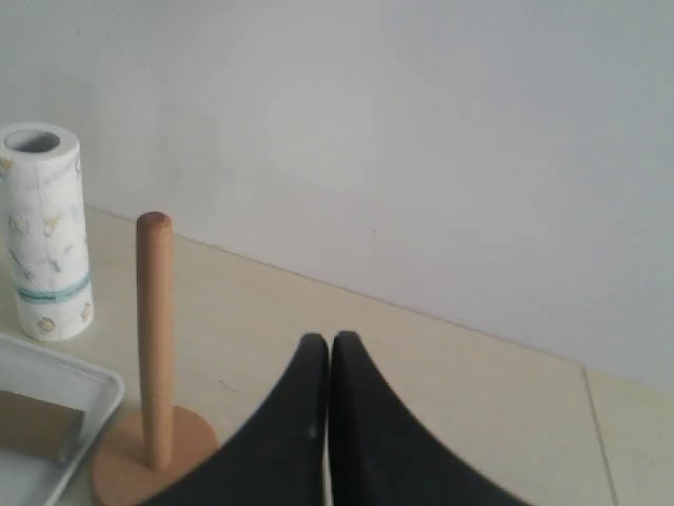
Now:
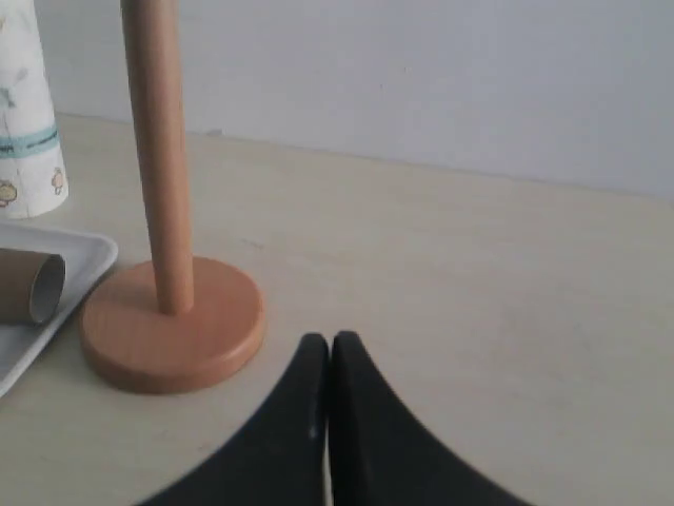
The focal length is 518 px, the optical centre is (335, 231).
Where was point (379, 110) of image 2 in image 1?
[354, 256]
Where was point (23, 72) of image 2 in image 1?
[69, 247]
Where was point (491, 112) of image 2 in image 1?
[444, 275]
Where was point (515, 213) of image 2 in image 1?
[447, 368]
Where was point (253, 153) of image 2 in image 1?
[247, 273]
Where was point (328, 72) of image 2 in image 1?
[315, 222]
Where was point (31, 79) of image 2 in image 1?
[75, 251]
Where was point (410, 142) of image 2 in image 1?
[377, 282]
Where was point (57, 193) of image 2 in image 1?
[84, 321]
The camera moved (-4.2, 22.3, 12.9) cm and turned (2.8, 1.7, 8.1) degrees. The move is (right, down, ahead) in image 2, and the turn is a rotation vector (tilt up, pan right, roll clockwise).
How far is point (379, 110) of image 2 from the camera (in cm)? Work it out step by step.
Match in image 1: (354, 256)
Lens distortion: small
Corrected for the turn = (354, 256) rotated by (-2.8, -1.7, -8.1) degrees = (344, 279)
Shift in y = 279 - 110 = 169 px
Pixels from centre = 279 - 231 = 48 px
Depth = (focal length * move down - pixels from centre * move ahead) / shift = (518 * 22.3 - 48 * 12.9) / 169 = (11551.4 - 619.2) / 169 = 10932.2 / 169 = 64.7 cm
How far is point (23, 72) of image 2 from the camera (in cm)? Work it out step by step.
Match in image 1: (69, 247)
Lens distortion: small
Corrected for the turn = (69, 247) rotated by (-2.8, -1.7, -8.1) degrees = (55, 312)
Shift in y = 312 - 72 = 240 px
Pixels from centre = 312 - 231 = 81 px
Depth = (focal length * move down - pixels from centre * move ahead) / shift = (518 * 22.3 - 81 * 12.9) / 240 = (11551.4 - 1044.9) / 240 = 10506.5 / 240 = 43.8 cm
